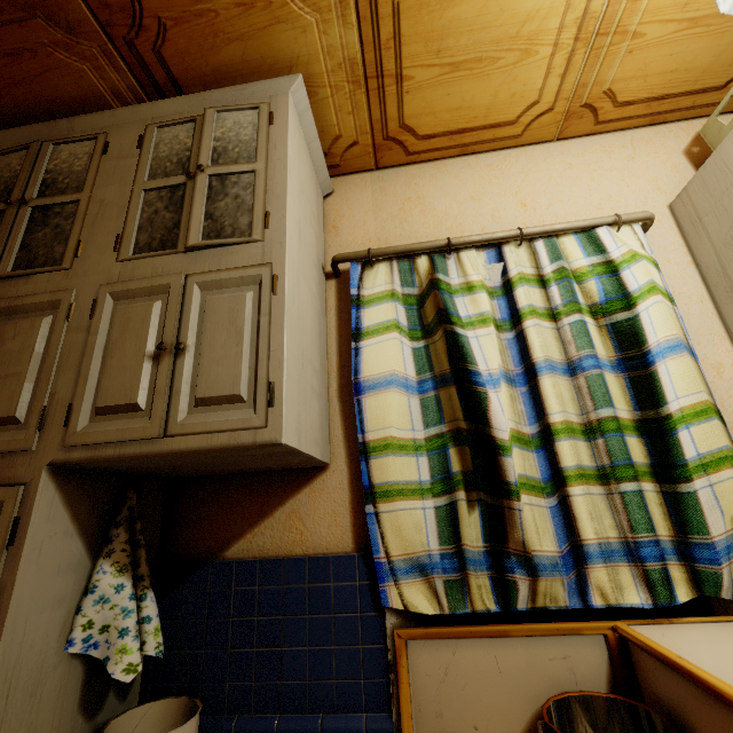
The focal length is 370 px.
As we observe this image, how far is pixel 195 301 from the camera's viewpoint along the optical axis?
1037mm

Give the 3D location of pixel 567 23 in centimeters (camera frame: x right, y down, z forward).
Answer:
(70, -120, 128)

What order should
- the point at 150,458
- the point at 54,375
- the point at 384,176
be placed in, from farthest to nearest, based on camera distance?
the point at 384,176
the point at 54,375
the point at 150,458

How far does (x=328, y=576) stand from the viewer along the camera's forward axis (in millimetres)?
1168

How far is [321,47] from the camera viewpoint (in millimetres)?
1302

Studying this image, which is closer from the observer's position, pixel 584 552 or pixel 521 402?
pixel 584 552

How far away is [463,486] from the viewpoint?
1.20 m

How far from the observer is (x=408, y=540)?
1.13m

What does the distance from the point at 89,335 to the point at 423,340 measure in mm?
1069

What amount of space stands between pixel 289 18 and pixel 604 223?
1.32m

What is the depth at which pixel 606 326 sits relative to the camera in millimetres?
1315

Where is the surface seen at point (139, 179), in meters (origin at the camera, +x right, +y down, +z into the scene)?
(-0.77, -0.63, 1.24)

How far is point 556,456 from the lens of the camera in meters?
1.16

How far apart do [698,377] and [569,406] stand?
381 mm

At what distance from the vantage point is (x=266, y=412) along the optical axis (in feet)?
2.92

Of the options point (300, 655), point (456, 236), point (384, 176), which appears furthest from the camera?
point (384, 176)

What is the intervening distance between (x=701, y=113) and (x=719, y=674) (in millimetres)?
2104

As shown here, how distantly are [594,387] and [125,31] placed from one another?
1.96 metres

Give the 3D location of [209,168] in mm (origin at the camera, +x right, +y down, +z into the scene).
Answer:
(-510, -640, 1187)

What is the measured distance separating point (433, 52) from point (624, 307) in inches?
45.2

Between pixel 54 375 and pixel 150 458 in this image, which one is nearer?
pixel 150 458

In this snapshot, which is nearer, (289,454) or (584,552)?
(289,454)

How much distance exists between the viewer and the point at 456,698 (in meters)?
1.00
